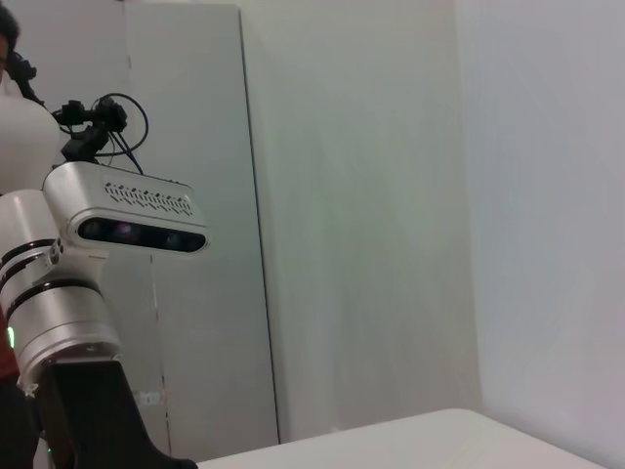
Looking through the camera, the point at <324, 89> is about 140.7 cm away.
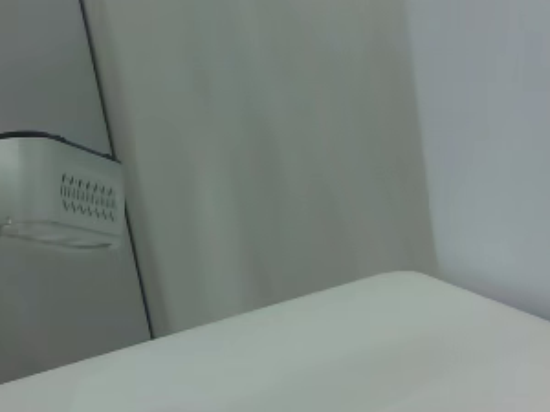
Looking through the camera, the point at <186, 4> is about 159.2 cm away.
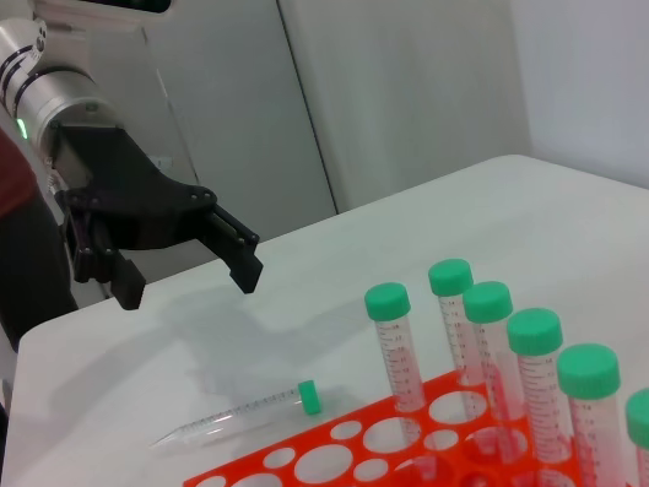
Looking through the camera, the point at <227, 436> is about 51.7 cm away.
